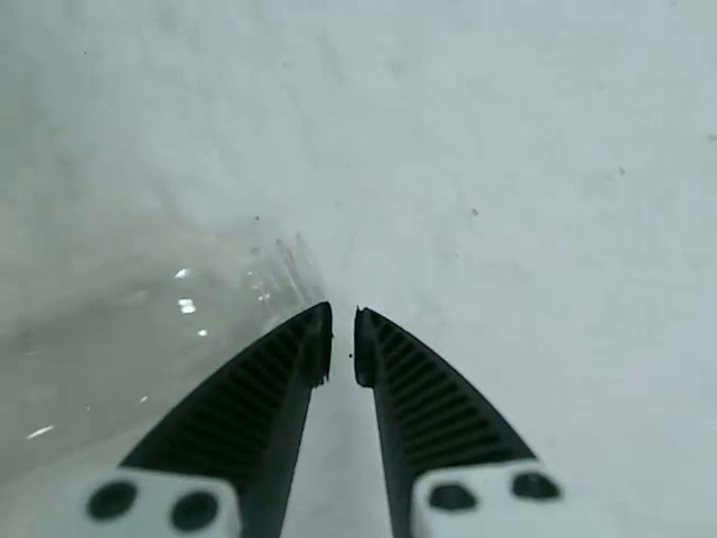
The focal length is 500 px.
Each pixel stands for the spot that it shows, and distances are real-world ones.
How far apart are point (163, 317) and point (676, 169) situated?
0.152 m

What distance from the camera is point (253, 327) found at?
146mm

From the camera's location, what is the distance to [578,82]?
0.141m

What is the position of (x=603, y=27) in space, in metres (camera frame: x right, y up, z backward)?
(0.065, 0.067, -0.141)

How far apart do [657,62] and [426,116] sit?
66mm

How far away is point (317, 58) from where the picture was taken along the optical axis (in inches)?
5.59

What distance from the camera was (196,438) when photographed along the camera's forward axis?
0.287 ft

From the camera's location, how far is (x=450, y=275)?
0.146 m

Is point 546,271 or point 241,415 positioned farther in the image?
point 546,271

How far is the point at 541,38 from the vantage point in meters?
0.141

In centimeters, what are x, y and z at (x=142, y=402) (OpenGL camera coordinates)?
(-6.6, -3.9, -14.8)

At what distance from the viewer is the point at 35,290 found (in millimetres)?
147

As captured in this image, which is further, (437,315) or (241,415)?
(437,315)

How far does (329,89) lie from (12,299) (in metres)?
0.111

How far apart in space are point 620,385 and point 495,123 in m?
0.084

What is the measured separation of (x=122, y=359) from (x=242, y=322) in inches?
1.44

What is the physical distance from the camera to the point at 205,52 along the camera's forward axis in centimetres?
14.3

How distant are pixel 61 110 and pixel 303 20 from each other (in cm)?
7.3

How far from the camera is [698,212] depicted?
145 millimetres

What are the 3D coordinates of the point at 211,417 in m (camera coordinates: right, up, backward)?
(-0.029, -0.027, -0.093)

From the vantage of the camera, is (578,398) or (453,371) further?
(578,398)
